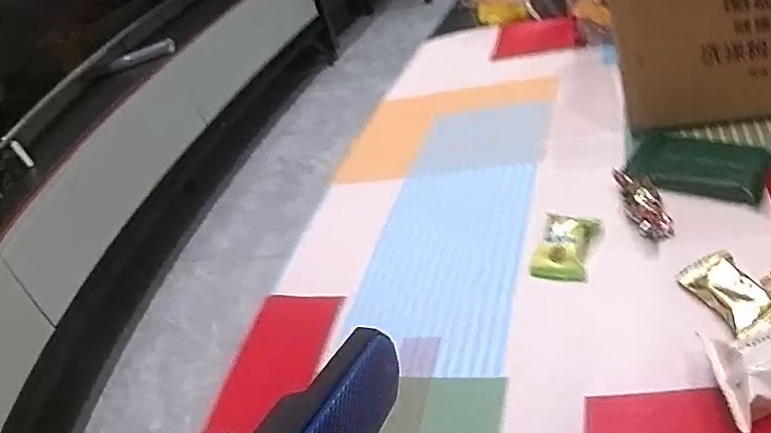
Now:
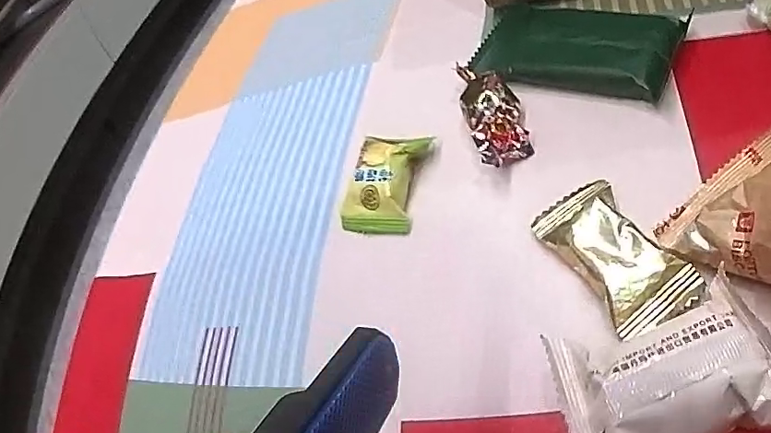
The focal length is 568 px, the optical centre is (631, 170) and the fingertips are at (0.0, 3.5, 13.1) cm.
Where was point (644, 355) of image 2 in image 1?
[762, 339]
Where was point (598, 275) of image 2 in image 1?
[726, 306]
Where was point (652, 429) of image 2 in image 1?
[769, 378]
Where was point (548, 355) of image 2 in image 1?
[696, 350]
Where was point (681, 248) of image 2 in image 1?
out of view
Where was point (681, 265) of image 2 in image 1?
out of view
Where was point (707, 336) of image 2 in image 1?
out of view
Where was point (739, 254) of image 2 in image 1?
out of view
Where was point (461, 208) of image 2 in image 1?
[624, 265]
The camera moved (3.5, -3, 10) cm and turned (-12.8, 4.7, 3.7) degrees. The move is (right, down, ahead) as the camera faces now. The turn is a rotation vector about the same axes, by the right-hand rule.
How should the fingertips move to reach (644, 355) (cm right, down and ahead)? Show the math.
Same point in image 1: (762, 339)
Lens distortion: small
Without the rotation = (762, 339) rotated by (12.8, -4.7, -3.7) degrees = (716, 199)
Disparity in y = 199 - 355 = -156 px
Pixels from centre = 199 - 170 = 29 px
Depth = (focal length · move down - pixels from centre · move ahead) / disparity = (568 · (-3) - 29 · 10) / (-156) = (-1704 - 290) / (-156) = -1994 / (-156) = 12.8 cm
Right of the camera = (x - centre x) · depth / focal length = (644 - 631) · 12.8 / 568 = 0.3 cm
Down from the camera = (y - centre y) · depth / focal length = (355 - 170) · 12.8 / 568 = 4.2 cm
Offset = (right, down, depth) - fingertips = (0.3, 4.2, 12.8) - (0.0, 3.5, 13.1) = (0.3, 0.7, -0.3) cm
Between the fingers? yes
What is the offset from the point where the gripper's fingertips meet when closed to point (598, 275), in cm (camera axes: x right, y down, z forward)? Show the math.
Same point in image 1: (726, 306)
Lens distortion: small
Without the rotation = (726, 306) rotated by (12.8, -4.7, -3.7) degrees = (681, 171)
Disparity in y = 171 - 275 = -104 px
Pixels from centre = 171 - 170 = 1 px
Depth = (focal length · move down - pixels from centre · move ahead) / disparity = (568 · (-3) - 1 · 10) / (-104) = (-1704 - 10) / (-104) = -1714 / (-104) = 16.5 cm
Right of the camera = (x - centre x) · depth / focal length = (598 - 631) · 16.5 / 568 = -1.0 cm
Down from the camera = (y - centre y) · depth / focal length = (275 - 170) · 16.5 / 568 = 3.1 cm
Offset = (right, down, depth) - fingertips = (-1.0, 3.1, 16.5) - (0.0, 3.5, 13.1) = (-1.0, -0.4, 3.4) cm
Between the fingers? no
